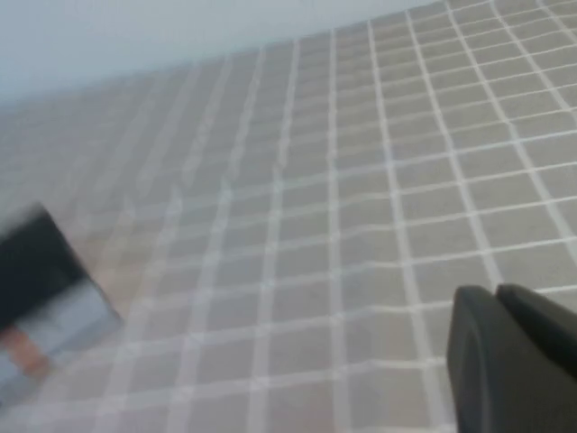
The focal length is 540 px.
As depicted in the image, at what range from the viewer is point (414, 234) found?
37.1 centimetres

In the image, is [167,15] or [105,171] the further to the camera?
[167,15]

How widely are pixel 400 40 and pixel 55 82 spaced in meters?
0.464

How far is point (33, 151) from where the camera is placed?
0.657 m

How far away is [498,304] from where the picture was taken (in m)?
0.106

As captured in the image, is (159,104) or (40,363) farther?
(159,104)

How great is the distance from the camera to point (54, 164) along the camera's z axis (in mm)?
612

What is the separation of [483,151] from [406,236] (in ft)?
0.358

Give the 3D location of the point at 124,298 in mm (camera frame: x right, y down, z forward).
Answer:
(-115, 56, 400)

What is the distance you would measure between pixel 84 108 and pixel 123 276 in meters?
0.385

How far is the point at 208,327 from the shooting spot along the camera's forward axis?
14.03 inches

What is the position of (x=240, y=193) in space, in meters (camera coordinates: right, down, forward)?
(-0.035, -0.025, 0.467)

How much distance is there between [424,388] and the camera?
0.280 m

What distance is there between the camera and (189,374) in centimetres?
33.1

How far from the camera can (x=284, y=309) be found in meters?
0.350

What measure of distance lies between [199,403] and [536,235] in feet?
0.747

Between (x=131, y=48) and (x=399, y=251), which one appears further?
(x=131, y=48)

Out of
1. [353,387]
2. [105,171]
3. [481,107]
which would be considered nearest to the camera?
[353,387]

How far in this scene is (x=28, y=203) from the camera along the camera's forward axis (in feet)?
1.838

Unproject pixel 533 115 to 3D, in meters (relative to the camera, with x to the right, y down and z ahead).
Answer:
(0.204, -0.087, 0.443)

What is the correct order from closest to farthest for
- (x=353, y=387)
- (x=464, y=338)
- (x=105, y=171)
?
(x=464, y=338) < (x=353, y=387) < (x=105, y=171)

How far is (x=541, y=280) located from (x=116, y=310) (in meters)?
0.281

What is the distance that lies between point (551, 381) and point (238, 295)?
11.84 inches
